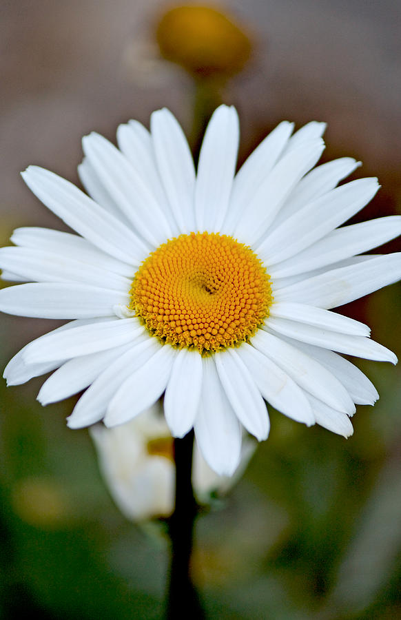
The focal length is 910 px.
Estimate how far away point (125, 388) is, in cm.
11.8
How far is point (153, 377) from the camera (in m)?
0.121
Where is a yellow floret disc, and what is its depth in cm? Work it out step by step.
Pixel: (202, 291)
Edges: (130, 291), (271, 293)
Apparent size = √((271 - 130)² + (293 - 291)²) = 141 px
Actual size ≈ 2.0 cm
Depth = focal length × actual size / apparent size = 910 × 2.0 / 141 = 12.9 cm
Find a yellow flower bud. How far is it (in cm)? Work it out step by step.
Pixel: (202, 41)
Edges: (158, 24), (248, 58)
Apparent size = √((248 - 158)² + (58 - 24)²) = 96 px
Actual size ≈ 1.9 cm
Depth = focal length × actual size / apparent size = 910 × 1.9 / 96 = 18.0 cm
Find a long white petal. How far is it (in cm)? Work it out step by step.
Pixel: (332, 340)
Edges: (266, 322), (395, 357)
Apparent size = √((395 - 266)² + (357 - 322)²) = 134 px
Actual size ≈ 1.8 cm
Depth = focal length × actual size / apparent size = 910 × 1.8 / 134 = 12.2 cm
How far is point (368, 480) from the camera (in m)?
0.183
